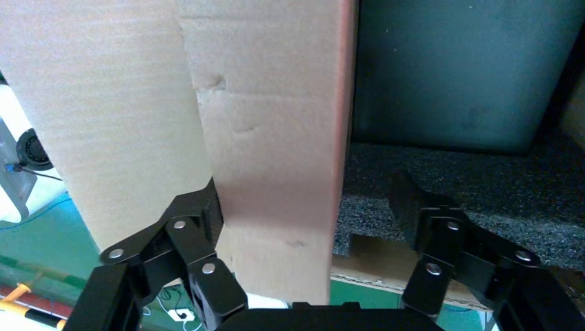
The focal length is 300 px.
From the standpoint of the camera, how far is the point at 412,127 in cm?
28.3

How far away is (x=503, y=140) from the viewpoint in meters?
0.267

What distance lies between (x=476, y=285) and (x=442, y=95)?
19.7 centimetres

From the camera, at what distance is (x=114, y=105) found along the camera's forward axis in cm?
17.8

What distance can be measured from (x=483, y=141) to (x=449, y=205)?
0.603 ft

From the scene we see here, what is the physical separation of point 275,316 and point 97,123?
0.565 ft

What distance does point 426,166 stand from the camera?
0.264 m

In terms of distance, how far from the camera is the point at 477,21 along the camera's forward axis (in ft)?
0.745

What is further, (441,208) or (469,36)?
(469,36)

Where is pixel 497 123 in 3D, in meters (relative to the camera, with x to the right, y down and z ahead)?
(0.178, -0.040, 0.261)

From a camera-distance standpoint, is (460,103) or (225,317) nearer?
(225,317)

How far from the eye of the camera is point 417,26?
0.786 ft

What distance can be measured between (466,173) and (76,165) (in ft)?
0.966

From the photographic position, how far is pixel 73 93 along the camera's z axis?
0.174 metres

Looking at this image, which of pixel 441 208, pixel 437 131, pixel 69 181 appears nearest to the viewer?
pixel 441 208

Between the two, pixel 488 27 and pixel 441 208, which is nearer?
pixel 441 208

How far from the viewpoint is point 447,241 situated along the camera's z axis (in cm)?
10.8

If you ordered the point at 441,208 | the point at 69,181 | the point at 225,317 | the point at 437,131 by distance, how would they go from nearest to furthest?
the point at 225,317
the point at 441,208
the point at 69,181
the point at 437,131

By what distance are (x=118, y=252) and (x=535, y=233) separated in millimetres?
246

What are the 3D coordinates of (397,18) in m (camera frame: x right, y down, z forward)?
(0.084, -0.122, 0.240)

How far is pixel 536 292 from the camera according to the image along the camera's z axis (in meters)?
0.086

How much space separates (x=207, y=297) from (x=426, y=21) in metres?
0.252

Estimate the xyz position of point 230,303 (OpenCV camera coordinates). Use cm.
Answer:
(-1.7, 3.6, 8.0)
